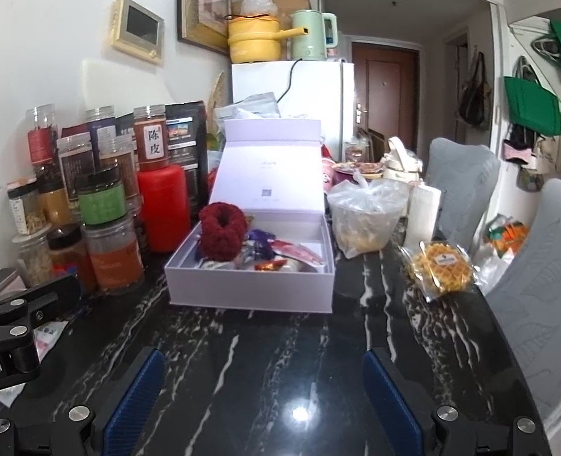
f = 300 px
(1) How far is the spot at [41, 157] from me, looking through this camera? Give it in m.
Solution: 0.390 m.
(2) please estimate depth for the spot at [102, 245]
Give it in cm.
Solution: 37.8 cm.
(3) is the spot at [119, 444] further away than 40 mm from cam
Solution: Yes.
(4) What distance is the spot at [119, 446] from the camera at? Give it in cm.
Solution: 6.3 cm.
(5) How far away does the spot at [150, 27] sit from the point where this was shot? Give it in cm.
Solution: 66.5 cm.
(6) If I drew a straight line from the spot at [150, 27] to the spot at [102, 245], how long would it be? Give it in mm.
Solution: 673 mm.
